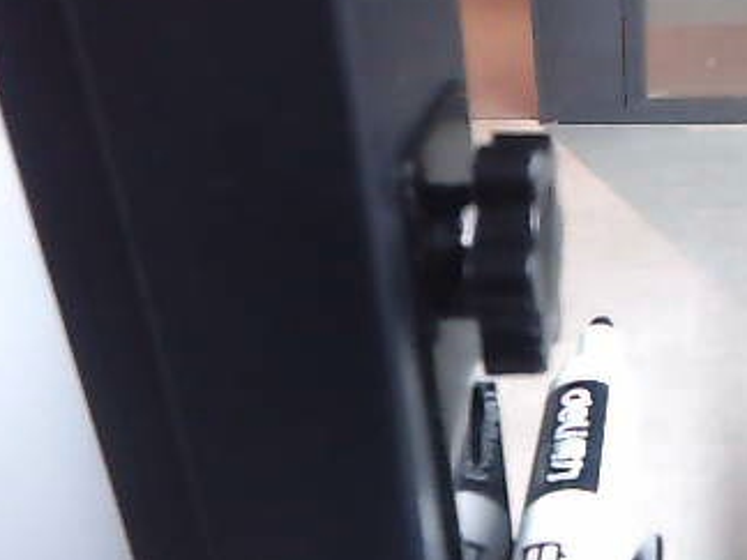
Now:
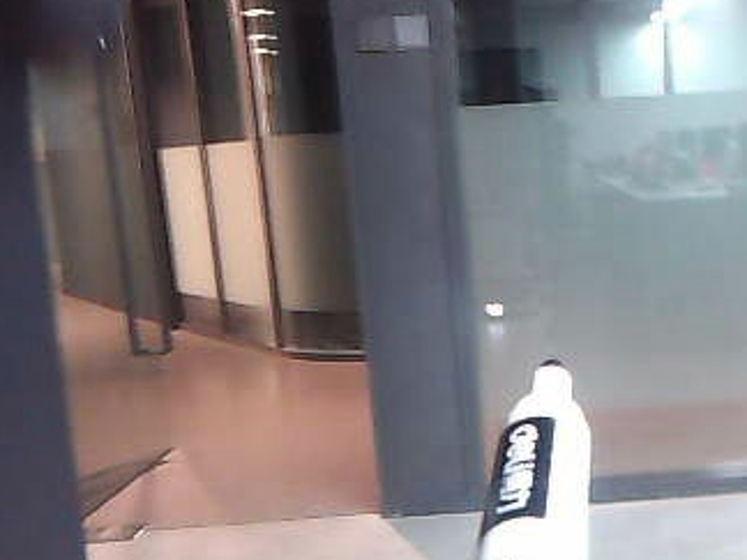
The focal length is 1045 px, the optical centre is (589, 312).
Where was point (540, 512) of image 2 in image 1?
moved
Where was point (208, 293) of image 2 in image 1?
out of view
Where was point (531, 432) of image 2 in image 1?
moved
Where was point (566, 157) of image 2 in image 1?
out of view
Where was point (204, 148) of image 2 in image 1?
out of view
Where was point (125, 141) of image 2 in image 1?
out of view
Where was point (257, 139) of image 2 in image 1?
out of view
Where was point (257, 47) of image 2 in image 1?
out of view
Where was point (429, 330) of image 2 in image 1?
out of view
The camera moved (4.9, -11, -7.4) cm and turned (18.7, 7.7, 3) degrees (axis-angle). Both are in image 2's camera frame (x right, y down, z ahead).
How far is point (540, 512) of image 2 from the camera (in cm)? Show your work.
Same point in image 1: it moved, so can't triangulate
Depth ≈ 13.7 cm
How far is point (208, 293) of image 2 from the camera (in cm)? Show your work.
Same point in image 1: out of view, so can't triangulate
Depth ≈ 312.8 cm
